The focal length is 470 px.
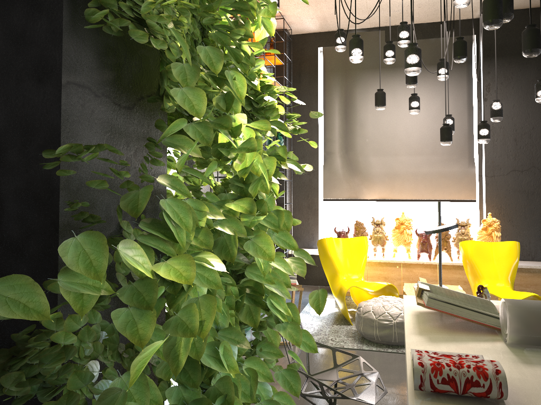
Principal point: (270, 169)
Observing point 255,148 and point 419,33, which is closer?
point 255,148

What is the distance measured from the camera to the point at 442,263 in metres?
6.09

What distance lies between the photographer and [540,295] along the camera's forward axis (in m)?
5.81

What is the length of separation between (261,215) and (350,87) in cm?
630

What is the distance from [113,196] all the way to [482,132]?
441 cm

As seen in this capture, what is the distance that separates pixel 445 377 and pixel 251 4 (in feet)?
4.26

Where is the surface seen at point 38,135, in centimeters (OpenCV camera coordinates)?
(-51, -7, 102)

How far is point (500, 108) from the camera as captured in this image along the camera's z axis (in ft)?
16.2

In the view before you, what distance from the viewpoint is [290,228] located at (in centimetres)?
137

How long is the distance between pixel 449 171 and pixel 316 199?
1.98 m

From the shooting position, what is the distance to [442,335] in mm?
2155

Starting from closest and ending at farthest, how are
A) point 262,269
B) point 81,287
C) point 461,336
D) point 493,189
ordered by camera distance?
point 81,287 < point 262,269 < point 461,336 < point 493,189

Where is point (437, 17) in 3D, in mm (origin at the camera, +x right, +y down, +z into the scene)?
(2383, -2164, 6661)

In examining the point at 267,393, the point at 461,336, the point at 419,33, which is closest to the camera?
the point at 267,393

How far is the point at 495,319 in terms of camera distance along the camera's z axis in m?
2.16

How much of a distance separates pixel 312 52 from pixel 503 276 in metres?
4.16

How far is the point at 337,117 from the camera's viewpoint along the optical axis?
718 centimetres

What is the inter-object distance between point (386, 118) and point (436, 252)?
208 centimetres

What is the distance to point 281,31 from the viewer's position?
7.16 metres

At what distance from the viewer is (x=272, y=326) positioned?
51.6 inches

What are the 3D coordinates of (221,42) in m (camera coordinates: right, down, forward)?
(-0.14, -0.36, 1.34)

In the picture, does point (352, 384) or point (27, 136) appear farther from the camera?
point (352, 384)

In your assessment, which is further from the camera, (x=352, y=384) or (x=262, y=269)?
(x=352, y=384)
